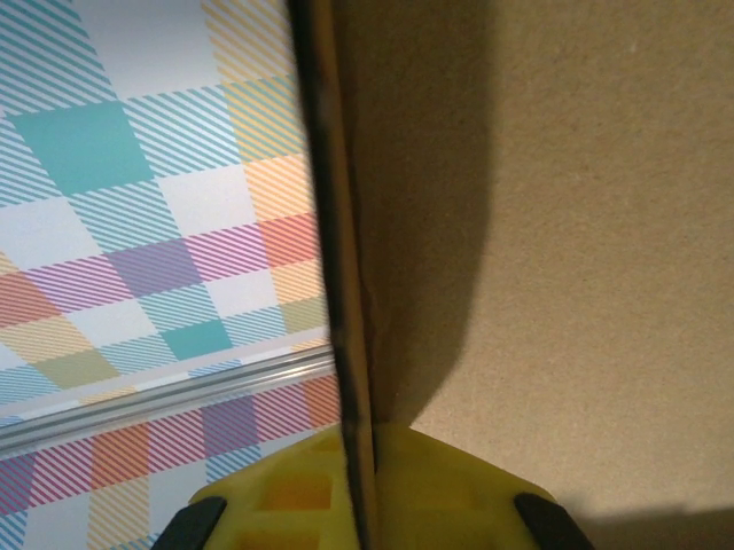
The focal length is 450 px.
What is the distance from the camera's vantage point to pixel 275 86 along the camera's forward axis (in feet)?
1.353

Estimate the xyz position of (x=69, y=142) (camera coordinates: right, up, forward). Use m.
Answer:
(-0.262, 0.120, 0.401)

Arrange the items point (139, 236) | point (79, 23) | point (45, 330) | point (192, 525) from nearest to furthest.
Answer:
point (192, 525)
point (79, 23)
point (139, 236)
point (45, 330)

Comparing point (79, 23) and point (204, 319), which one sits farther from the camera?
point (204, 319)

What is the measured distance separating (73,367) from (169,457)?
20.4cm

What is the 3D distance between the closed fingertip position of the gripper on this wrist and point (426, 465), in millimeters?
23

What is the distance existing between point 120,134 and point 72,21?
9.8 cm

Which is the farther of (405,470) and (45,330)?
(45,330)

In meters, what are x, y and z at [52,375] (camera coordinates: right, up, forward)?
(-0.452, -0.144, 0.652)

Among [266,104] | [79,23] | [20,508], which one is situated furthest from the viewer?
[20,508]

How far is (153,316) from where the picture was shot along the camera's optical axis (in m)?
0.617

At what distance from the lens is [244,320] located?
2.236 ft

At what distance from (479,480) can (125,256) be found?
541 millimetres

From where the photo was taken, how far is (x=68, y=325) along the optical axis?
58.3cm

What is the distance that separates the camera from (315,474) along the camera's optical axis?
2.84 inches

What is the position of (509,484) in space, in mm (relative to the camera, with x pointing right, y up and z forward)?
(22, -31, 66)

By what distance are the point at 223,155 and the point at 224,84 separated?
0.076 meters

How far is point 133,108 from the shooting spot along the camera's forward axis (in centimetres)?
39.3

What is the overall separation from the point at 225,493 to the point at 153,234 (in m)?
0.499

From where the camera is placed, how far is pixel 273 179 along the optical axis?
1.622 ft

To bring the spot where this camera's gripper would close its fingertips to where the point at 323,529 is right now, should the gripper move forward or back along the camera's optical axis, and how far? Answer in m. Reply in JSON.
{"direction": "back", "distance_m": 0.034}

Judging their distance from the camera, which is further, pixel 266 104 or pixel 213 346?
pixel 213 346

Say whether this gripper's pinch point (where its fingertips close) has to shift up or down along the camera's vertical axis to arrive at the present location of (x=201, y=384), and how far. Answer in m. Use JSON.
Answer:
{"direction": "down", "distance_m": 0.149}

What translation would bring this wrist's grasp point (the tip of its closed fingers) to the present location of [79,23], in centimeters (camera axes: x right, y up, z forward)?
(-21.2, 22.5, 24.1)

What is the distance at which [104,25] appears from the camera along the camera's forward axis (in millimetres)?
339

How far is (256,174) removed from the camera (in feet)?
1.584

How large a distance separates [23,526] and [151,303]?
0.406 m
